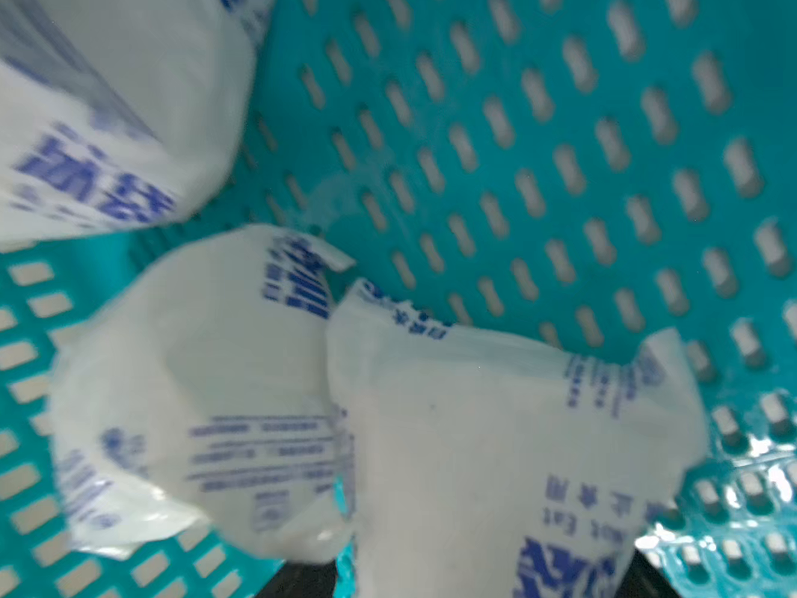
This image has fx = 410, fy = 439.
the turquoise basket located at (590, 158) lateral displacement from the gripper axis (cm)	right: 2.5
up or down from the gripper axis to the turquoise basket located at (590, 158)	up
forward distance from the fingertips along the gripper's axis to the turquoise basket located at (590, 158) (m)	0.022
